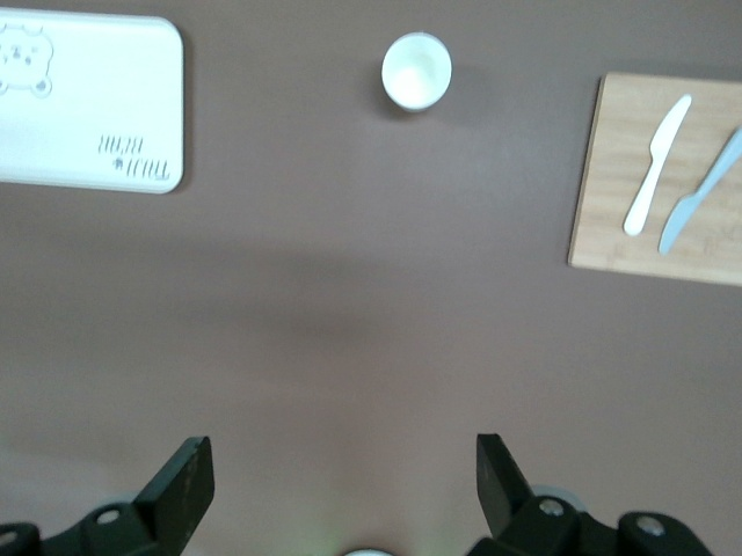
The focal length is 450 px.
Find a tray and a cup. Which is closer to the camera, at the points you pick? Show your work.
Tray: at (86, 129), depth: about 61.3 cm
Cup: at (415, 72), depth: about 55.5 cm
Comparison: 55.5 < 61.3
Closer to the camera: cup
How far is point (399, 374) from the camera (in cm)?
64.1
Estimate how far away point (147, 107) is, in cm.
60.1
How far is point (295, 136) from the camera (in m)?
0.595
